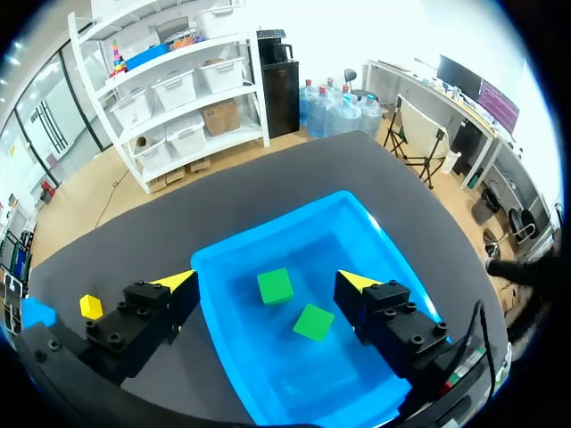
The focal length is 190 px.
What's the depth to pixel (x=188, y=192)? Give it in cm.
30.4 centimeters.

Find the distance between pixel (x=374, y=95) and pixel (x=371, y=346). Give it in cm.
169.4 centimeters.

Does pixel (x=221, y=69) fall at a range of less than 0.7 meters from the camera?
No.

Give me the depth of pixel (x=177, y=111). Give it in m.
1.011 meters.

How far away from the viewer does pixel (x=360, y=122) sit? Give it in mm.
1242 millimeters.

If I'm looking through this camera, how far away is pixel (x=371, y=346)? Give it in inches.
5.5 inches.

